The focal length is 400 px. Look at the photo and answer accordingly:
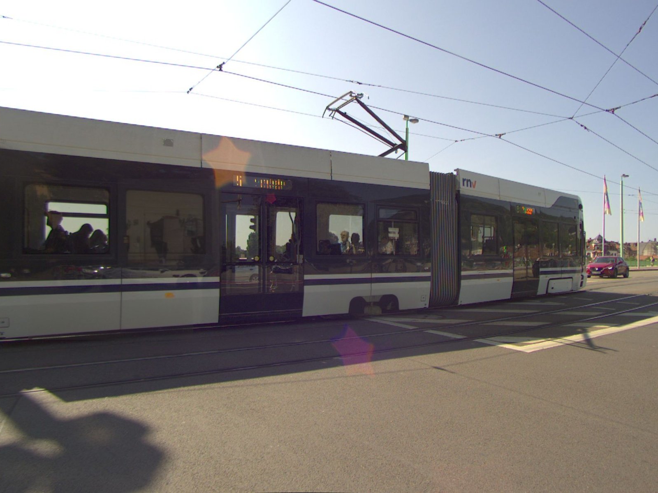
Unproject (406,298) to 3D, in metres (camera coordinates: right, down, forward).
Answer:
(1.84, 1.21, 9.80)

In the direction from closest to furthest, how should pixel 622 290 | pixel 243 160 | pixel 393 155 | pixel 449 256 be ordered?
pixel 243 160, pixel 393 155, pixel 449 256, pixel 622 290

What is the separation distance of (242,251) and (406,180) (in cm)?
442

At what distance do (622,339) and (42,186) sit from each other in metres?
9.69

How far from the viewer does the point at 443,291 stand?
34.5 feet

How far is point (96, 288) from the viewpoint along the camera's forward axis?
6.41 meters

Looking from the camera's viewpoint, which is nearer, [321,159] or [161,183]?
[161,183]

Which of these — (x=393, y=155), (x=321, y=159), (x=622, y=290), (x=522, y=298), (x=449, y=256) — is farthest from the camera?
(x=622, y=290)

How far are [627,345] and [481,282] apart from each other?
15.6 feet

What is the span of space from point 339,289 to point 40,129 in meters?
6.03

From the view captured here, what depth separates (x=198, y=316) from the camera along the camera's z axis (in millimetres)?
7272

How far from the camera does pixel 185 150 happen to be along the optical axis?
283 inches

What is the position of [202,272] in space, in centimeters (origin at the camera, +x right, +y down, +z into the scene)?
(-232, 46, 727)

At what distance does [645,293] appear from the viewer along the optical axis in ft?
46.0

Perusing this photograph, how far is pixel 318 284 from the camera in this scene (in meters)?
8.53

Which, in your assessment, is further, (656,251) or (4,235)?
(656,251)

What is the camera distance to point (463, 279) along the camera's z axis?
1104 centimetres

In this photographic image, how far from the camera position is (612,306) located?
11002 mm

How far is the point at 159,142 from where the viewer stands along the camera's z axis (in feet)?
22.9

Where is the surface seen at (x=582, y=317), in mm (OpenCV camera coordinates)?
(5439, 1477, 9040)

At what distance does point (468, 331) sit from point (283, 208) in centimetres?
418

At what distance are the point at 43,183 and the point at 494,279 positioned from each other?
35.8 ft
